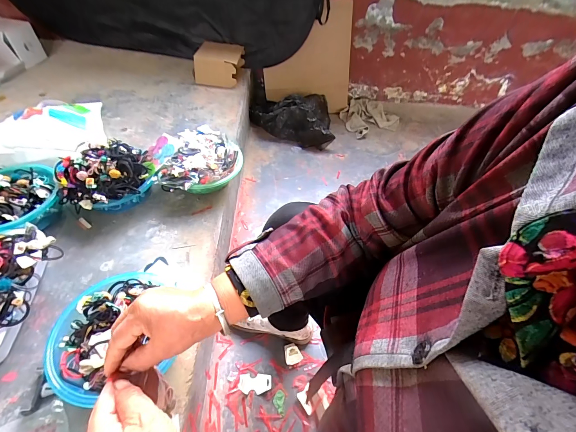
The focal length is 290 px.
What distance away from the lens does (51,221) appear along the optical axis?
0.737 m

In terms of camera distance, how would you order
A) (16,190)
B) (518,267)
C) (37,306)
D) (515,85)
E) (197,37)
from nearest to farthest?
(518,267) < (37,306) < (16,190) < (197,37) < (515,85)

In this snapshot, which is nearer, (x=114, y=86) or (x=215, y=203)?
(x=215, y=203)

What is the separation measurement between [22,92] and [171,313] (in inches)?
54.02

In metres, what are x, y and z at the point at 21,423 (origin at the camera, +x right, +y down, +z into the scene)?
(-0.436, 0.340, 0.467)

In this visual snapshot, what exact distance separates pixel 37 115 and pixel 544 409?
3.591 ft

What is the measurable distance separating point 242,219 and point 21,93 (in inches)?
39.44

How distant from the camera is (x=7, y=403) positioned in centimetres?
49.1

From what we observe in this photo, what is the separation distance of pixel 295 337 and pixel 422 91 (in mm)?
1529

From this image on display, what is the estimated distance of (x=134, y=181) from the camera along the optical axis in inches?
28.07

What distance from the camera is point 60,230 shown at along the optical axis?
0.728m

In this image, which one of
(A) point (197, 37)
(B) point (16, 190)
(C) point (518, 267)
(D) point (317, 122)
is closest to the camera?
(C) point (518, 267)

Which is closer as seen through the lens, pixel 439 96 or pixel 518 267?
pixel 518 267

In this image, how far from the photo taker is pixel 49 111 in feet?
2.692

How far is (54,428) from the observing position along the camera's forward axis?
0.468 metres

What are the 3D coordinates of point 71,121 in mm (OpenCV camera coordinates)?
(-643, -281, 848)

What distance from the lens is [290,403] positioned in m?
0.669

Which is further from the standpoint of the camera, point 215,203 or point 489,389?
point 215,203

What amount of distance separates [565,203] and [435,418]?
140 millimetres

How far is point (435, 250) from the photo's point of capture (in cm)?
23.1

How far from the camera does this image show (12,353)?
0.534m

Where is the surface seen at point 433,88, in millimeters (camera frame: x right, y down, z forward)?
(813, -714, 1594)

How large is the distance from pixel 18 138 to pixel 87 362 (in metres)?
0.660
